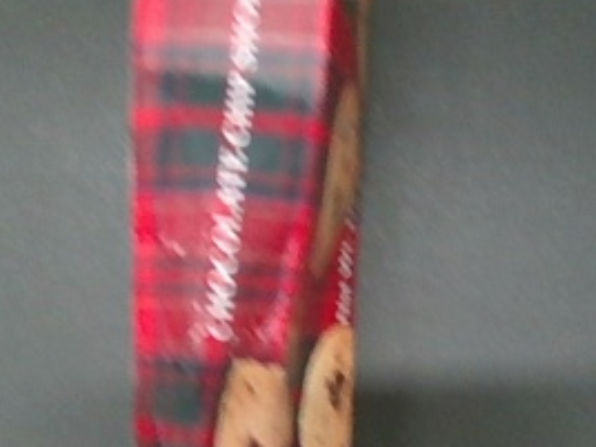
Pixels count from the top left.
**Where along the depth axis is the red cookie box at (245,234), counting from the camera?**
~0.170 m.

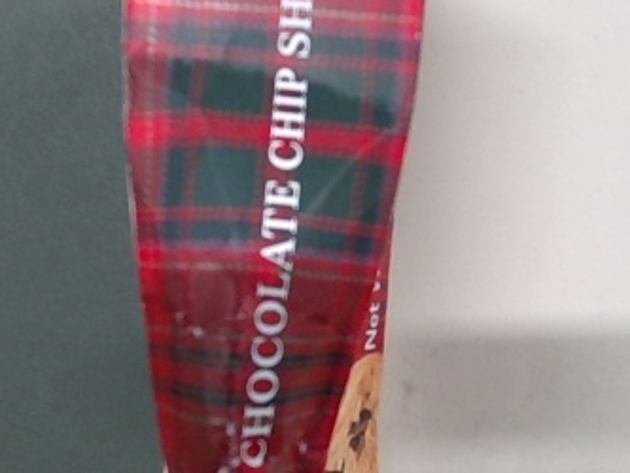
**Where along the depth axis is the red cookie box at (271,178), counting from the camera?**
~0.083 m.

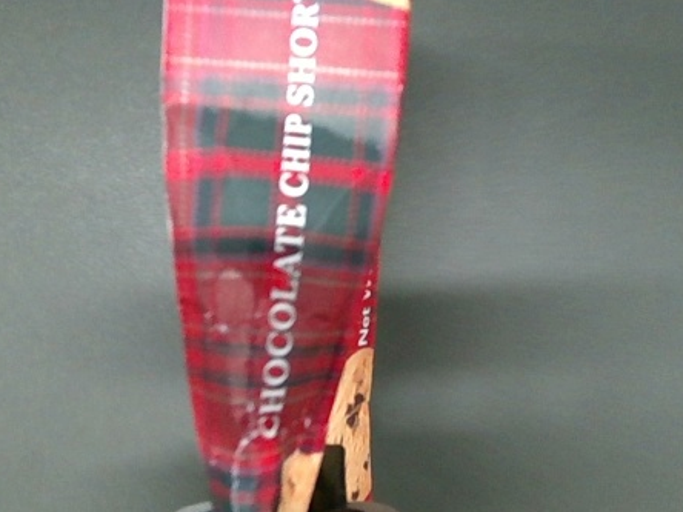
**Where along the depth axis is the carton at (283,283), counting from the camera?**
~0.082 m.

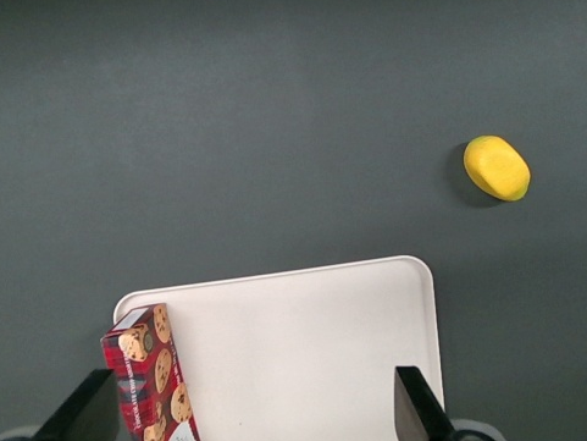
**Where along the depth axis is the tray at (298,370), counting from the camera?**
~0.576 m.

